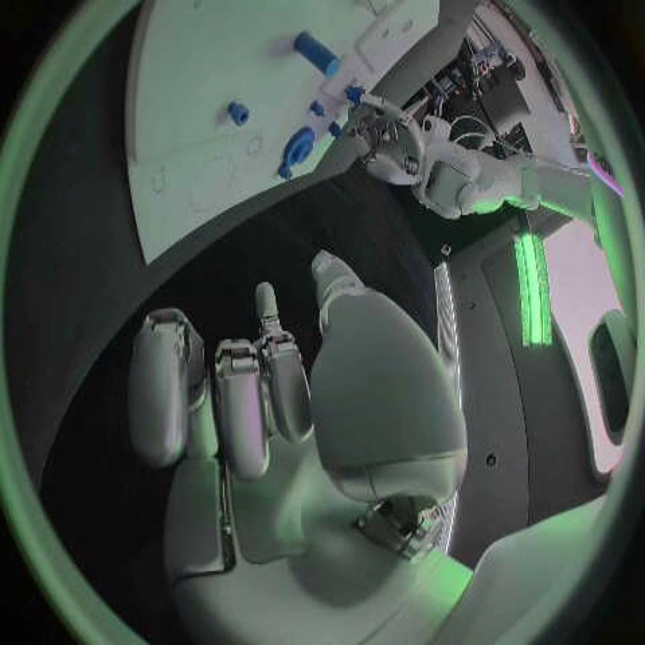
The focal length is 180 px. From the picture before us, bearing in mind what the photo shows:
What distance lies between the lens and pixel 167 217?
13.3cm

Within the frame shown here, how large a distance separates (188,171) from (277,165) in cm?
16.5

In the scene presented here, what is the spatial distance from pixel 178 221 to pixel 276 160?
0.533 ft

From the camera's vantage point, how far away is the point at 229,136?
5.04 inches

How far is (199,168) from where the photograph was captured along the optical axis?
129 millimetres

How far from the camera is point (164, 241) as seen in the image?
0.151 metres

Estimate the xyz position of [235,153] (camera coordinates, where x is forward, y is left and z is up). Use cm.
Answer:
(15.5, 9.1, 14.9)

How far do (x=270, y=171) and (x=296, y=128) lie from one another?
0.225 feet

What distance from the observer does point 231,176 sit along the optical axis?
0.180 meters

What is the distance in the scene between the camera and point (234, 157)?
0.159m

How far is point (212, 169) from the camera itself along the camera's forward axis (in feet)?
0.477

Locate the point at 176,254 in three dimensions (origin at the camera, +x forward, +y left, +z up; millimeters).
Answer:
(209, 205, 78)

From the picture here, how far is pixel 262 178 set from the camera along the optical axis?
24.2 centimetres

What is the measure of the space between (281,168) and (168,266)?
0.214 metres

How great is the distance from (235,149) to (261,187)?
115 millimetres

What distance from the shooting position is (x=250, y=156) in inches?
7.05

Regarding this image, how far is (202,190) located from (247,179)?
80mm

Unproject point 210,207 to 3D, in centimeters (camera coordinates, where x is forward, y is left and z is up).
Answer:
(18.9, 13.7, 11.6)
